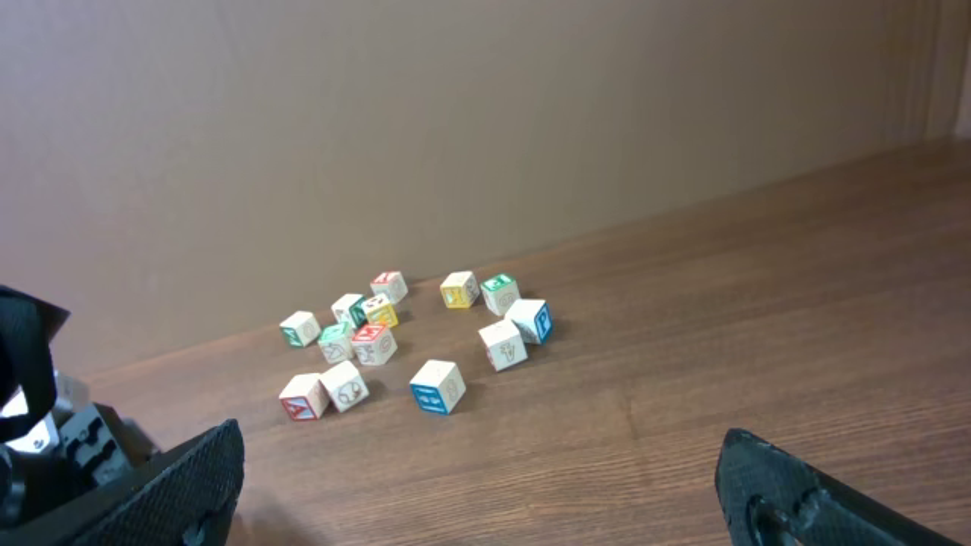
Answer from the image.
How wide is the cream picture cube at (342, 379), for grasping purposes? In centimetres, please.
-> 3.2 cm.
